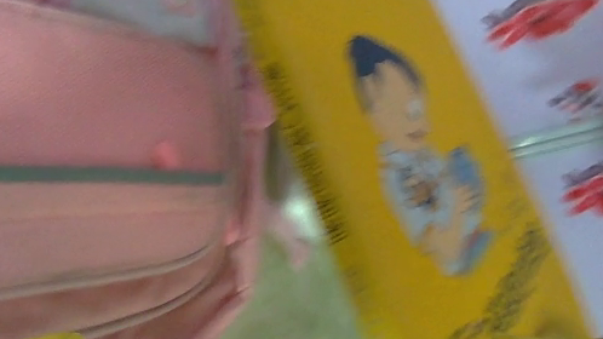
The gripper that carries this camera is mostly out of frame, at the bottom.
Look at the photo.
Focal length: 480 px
Does the bag located at [53, 132] lie closer than 40 centimetres to the tips of the claw? Reply YES or NO.
=> YES
Is 5 centimetres more than the distance from the fingertips to the book located at [417, 193]? Reply YES or NO.
=> NO
